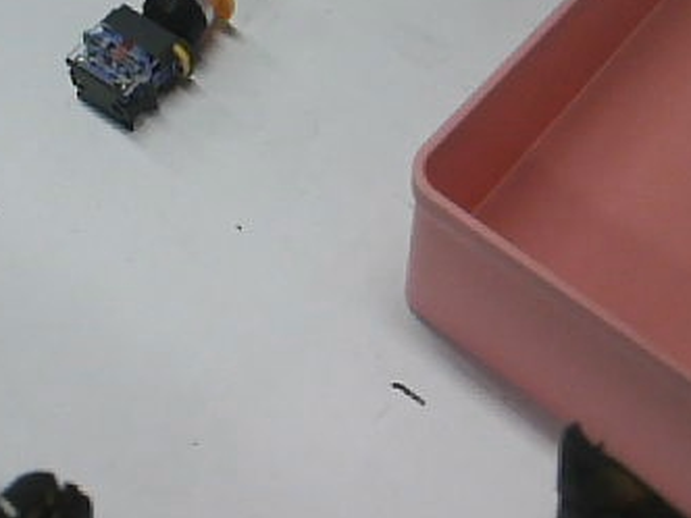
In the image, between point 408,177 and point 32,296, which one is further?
point 408,177

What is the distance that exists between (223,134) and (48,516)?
37.1 centimetres

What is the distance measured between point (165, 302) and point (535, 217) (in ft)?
0.534

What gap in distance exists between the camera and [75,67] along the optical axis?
0.437 meters

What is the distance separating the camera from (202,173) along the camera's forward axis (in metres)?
0.449

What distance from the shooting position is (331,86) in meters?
0.474

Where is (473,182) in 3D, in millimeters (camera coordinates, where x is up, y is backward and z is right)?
(31, -412, 51)

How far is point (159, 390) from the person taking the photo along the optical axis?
15.90 inches

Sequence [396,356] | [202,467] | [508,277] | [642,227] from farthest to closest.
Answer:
1. [642,227]
2. [396,356]
3. [202,467]
4. [508,277]

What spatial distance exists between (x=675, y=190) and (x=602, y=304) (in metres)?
0.067

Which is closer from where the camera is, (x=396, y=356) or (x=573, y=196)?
(x=396, y=356)

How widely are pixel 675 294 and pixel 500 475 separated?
0.110m

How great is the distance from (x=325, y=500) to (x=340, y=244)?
0.109 meters

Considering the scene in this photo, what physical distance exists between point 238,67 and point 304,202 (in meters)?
0.078

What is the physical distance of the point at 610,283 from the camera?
435 millimetres

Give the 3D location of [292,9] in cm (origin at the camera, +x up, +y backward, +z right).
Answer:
(12.0, -49.1, -2.6)

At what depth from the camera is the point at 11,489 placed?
0.338 feet

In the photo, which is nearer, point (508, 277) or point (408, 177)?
point (508, 277)

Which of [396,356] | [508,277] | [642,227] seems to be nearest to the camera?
[508,277]

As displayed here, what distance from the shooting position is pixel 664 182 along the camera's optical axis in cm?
45.9

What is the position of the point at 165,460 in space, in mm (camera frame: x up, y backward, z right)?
(-78, -392, -69)

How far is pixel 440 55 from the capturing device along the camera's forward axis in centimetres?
48.4

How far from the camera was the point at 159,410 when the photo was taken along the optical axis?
0.400 meters
